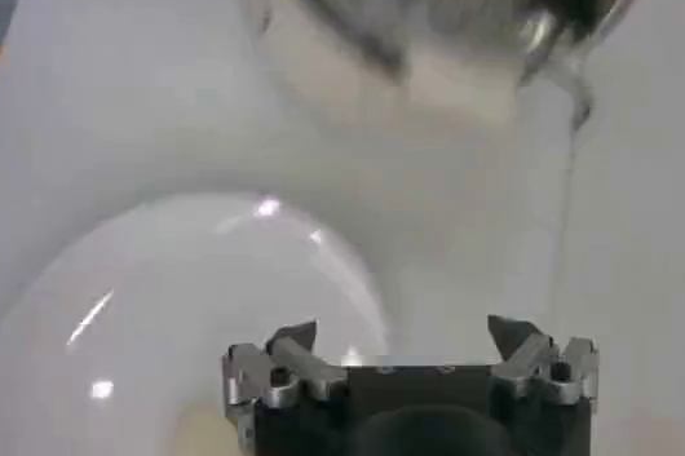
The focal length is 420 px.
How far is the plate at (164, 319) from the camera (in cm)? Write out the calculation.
True size ≈ 16.4 cm
Opposite edges: (109, 221), (196, 400)
Apparent size = √((196 - 109)² + (400 - 221)²) = 199 px
Distance = focal length · true size / apparent size = 420 · 16.4 / 199 = 34.6 cm
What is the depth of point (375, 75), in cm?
29.7
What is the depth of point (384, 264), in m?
0.44
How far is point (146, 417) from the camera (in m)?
0.34
